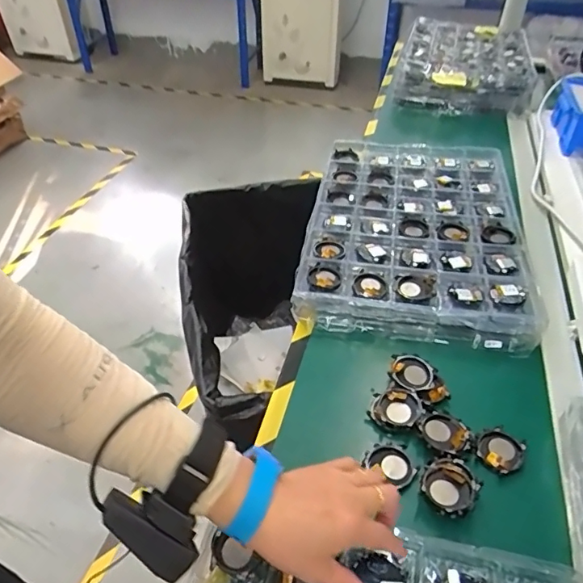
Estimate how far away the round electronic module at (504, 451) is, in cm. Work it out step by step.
Edges: (476, 437), (522, 465)
Physical size ≈ 5.4 cm
Apparent size = √((522 − 476)² + (465 − 437)²) = 54 px
Focal length ≈ 490 px
Distance = focal length × physical size ÷ apparent size = 490 × 5.4 ÷ 54 = 49.0 cm
